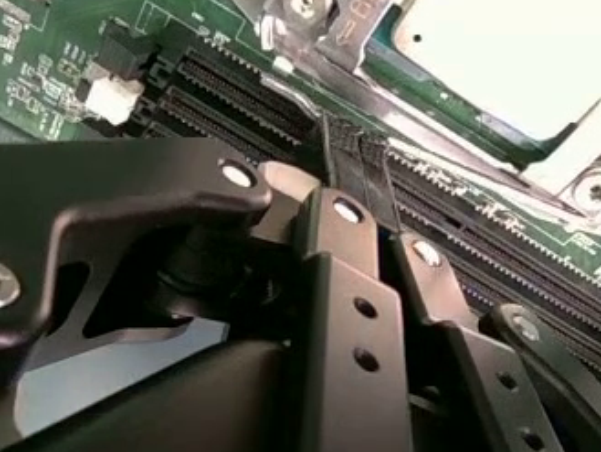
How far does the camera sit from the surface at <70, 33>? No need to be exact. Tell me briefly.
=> Approximately 6 inches.
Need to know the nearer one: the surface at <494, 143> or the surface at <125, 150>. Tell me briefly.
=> Going with the surface at <125, 150>.
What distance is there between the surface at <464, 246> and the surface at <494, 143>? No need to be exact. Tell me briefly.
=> Around 1 inch, point to point.
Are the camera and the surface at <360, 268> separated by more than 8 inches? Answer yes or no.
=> No.
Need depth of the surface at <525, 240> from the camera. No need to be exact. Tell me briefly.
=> 7 inches, roughly.
